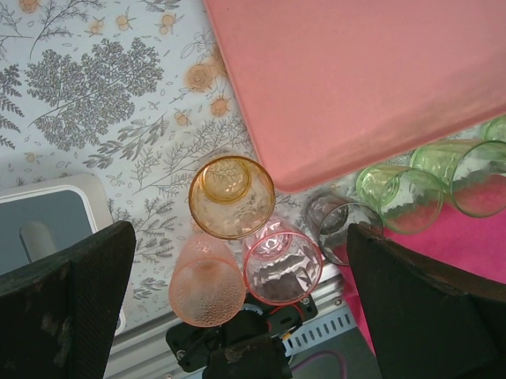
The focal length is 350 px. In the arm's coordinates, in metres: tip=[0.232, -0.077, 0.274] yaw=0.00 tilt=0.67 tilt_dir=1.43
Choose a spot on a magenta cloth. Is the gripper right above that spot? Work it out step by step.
Magenta cloth: pixel (483, 247)
Going straight down, the gripper lands at: (215, 154)
Gap right in the image ~ 0.337 m
Gap up in the image ~ -0.119 m
Image right, in the arm's axes = (cos(yaw), sin(yaw)) = (cos(0.00), sin(0.00)) = (1.000, 0.000)
Image up, in the arm's axes = (-sin(yaw), cos(yaw)) = (0.000, 1.000)
Move = gap right * image right + gap up * image up = 0.337 * (1.000, 0.000) + (-0.119) * (0.000, 1.000) = (0.337, -0.119) m
Target = tip + move = (0.232, -0.077) + (0.337, -0.119) = (0.569, -0.196) m
Distance to move = sqrt(0.337**2 + (-0.119)**2) = 0.357 m
Lined up (within 0.02 m)? 0.357 >= 0.02, so no
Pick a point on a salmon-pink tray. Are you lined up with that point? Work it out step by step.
Salmon-pink tray: pixel (356, 70)
Going straight down, the gripper lands at: (215, 154)
Gap right in the image ~ 0.165 m
Gap up in the image ~ 0.097 m
Image right, in the arm's axes = (cos(yaw), sin(yaw)) = (cos(0.00), sin(0.00)) = (1.000, 0.000)
Image up, in the arm's axes = (-sin(yaw), cos(yaw)) = (0.000, 1.000)
Move = gap right * image right + gap up * image up = 0.165 * (1.000, 0.000) + 0.097 * (0.000, 1.000) = (0.165, 0.097) m
Target = tip + move = (0.232, -0.077) + (0.165, 0.097) = (0.397, 0.020) m
Distance to move = sqrt(0.165**2 + 0.097**2) = 0.191 m
Lined up (within 0.02 m)? 0.191 >= 0.02, so no
